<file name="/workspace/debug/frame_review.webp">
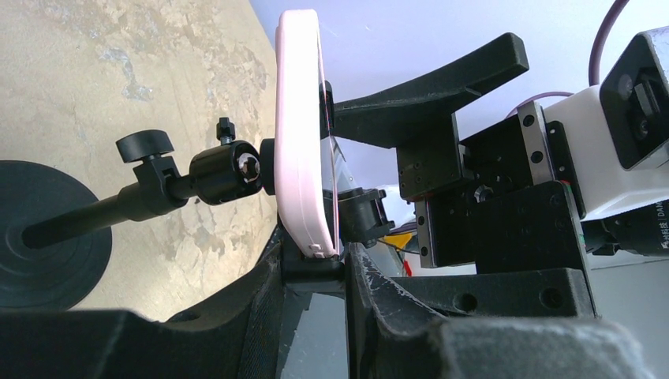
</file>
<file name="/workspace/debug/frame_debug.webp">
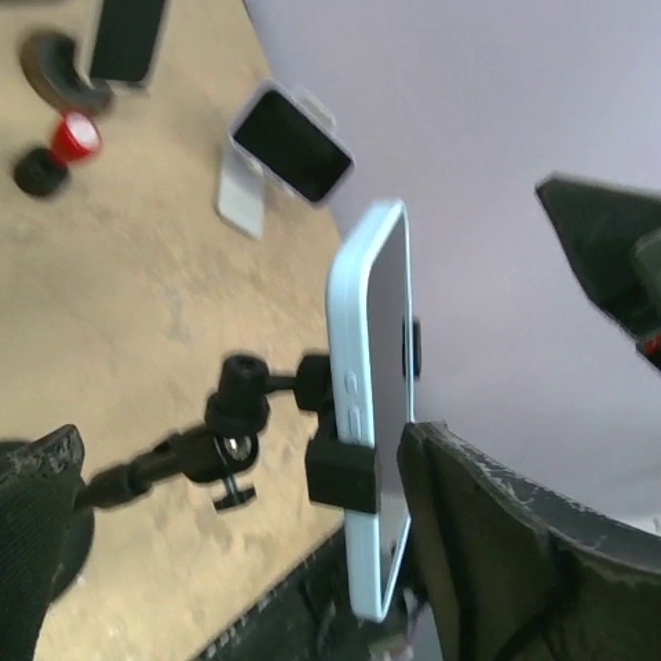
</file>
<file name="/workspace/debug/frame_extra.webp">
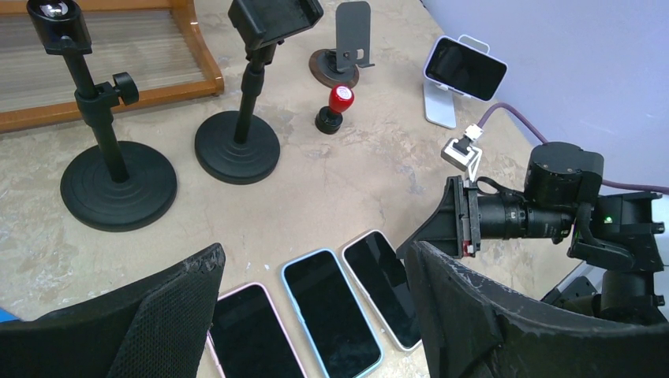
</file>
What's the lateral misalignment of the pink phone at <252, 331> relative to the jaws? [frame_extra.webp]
8.4 cm left, more or less.
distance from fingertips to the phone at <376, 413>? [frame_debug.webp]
5.3 cm.
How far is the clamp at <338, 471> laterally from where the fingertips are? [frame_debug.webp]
Looks like 2.4 cm right.
